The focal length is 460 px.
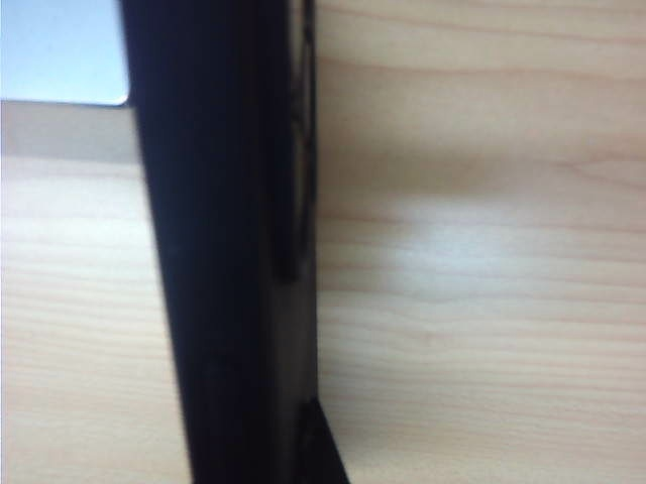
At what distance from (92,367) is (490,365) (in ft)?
0.43

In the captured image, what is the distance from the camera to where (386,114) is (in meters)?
0.12

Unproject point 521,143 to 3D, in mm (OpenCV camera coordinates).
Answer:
(51, -25, 121)

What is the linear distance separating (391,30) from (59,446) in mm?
182

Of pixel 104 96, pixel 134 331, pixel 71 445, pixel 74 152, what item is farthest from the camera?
pixel 71 445

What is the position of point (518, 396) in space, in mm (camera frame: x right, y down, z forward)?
(63, 52, 153)

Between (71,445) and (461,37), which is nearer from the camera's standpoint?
(461,37)

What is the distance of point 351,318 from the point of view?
14.4 centimetres

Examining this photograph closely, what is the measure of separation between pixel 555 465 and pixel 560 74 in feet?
0.44

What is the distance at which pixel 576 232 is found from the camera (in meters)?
0.13

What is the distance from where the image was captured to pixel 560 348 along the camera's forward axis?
14.5 centimetres

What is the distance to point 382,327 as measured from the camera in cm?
14.5

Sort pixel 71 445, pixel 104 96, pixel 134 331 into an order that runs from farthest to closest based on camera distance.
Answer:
pixel 71 445 → pixel 134 331 → pixel 104 96

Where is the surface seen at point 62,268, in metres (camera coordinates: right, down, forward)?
(-0.082, 0.009, 0.142)

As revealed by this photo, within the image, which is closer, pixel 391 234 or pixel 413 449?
pixel 391 234

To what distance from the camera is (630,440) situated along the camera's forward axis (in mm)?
158

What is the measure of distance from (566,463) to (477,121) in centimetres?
12.7

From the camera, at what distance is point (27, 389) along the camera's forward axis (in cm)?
16.2

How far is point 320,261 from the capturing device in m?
0.14

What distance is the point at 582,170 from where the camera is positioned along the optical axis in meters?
0.12

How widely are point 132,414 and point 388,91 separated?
0.14 m

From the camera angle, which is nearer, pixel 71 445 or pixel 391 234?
pixel 391 234

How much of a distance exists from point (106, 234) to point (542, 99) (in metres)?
0.13
